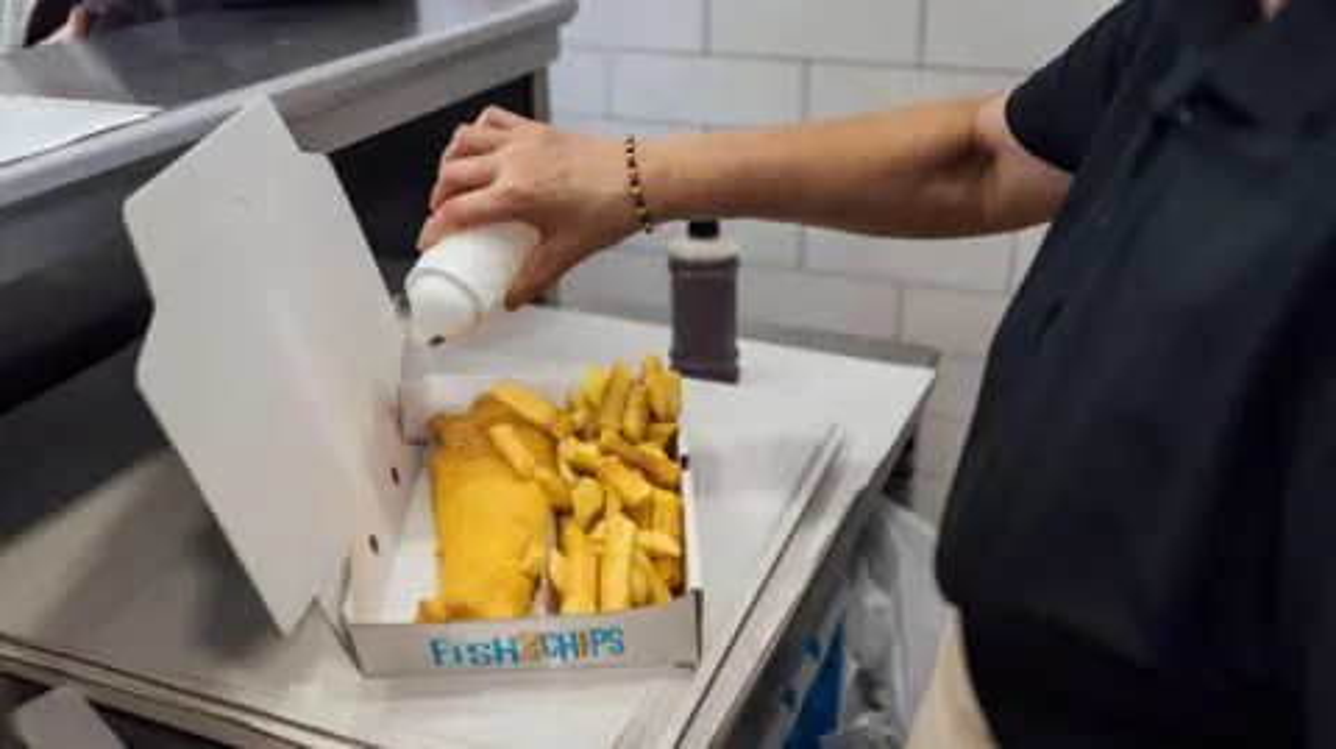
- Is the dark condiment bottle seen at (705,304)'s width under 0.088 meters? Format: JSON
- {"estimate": true}
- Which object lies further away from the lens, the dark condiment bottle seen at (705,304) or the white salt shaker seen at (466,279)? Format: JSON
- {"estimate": "dark condiment bottle"}
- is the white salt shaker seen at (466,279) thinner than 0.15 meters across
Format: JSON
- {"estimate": true}
